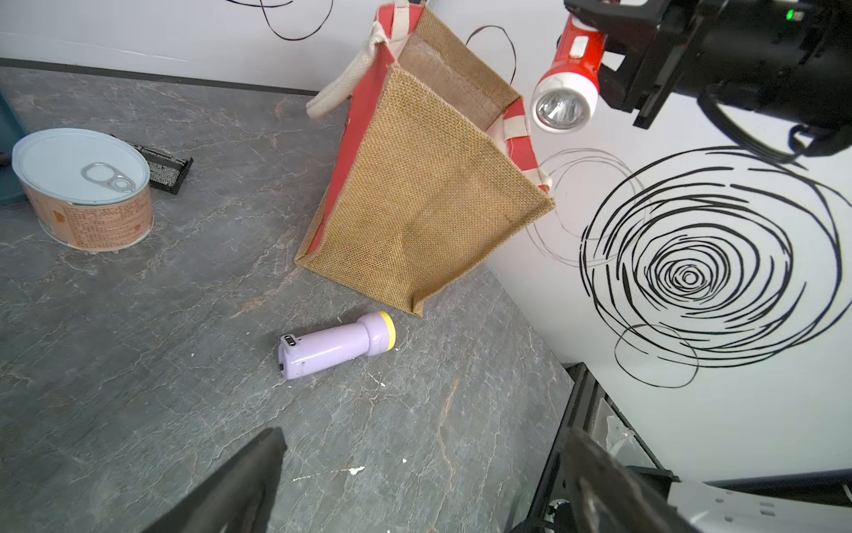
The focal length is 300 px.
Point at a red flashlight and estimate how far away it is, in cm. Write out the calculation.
Position in the image: (570, 73)
Edges: (549, 69), (598, 92)
Size in pixels = sqrt((598 - 549)**2 + (92 - 69)**2) = 54 px
Physical size ~ 3.6 cm
Distance from the camera = focal length * physical size / size in pixels = 300 * 3.6 / 54 = 20.0 cm
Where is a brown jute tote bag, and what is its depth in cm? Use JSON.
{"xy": [428, 207], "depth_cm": 33.1}
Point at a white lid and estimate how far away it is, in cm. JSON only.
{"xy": [83, 184], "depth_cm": 23.5}
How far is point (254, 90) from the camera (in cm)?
48.8
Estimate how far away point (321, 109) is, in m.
0.302
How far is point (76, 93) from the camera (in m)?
0.327
